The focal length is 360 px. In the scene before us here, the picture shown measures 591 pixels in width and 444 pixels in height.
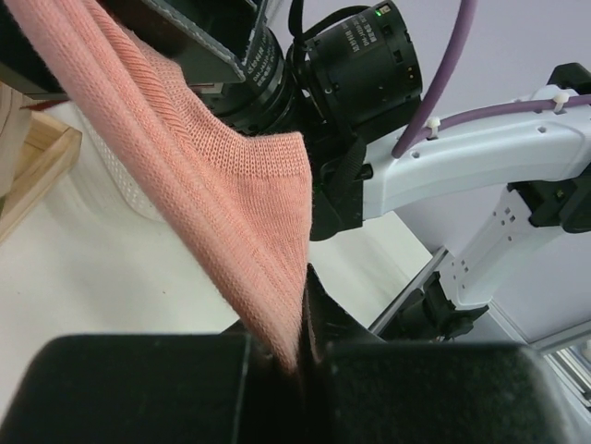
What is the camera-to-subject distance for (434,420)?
2.9 centimetres

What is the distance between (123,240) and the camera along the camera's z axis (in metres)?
0.448

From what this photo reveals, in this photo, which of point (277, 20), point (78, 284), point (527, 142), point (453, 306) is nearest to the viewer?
point (527, 142)

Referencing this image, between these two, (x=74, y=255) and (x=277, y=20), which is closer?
(x=74, y=255)

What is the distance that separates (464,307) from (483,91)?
16.99 inches

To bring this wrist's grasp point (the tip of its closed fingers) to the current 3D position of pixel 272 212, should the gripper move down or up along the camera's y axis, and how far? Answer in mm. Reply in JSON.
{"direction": "up", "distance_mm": 22}

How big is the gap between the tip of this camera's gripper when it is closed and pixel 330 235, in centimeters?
11.9

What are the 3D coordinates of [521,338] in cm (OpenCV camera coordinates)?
(49.1, 25.4, 79.5)

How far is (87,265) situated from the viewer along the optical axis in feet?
1.341

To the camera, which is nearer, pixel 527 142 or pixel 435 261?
pixel 527 142

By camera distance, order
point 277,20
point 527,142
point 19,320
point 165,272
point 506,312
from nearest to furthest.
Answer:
point 527,142 → point 19,320 → point 165,272 → point 506,312 → point 277,20

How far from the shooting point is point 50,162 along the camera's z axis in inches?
15.86

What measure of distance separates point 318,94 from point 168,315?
1.073ft

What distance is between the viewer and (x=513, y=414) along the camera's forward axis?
0.097 feet

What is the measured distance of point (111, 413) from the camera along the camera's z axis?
3.0 cm

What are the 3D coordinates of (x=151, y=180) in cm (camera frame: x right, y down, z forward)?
(-3.0, -0.9, 7.2)

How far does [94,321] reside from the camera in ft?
1.244

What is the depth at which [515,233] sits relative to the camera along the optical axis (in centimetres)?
37.9

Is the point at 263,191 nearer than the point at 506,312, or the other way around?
the point at 263,191

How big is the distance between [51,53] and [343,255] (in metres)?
0.601

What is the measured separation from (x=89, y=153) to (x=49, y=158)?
93 mm

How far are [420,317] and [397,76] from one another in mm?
452

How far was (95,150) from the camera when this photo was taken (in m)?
0.502

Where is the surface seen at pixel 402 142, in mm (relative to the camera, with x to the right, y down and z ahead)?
(69, -55, 246)

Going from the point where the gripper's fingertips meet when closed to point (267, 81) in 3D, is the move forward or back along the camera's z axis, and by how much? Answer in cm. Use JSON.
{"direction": "forward", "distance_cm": 3.2}

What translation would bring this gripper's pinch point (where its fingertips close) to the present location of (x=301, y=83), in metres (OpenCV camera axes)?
(0.002, -0.100, 0.061)

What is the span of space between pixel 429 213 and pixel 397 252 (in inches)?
6.85
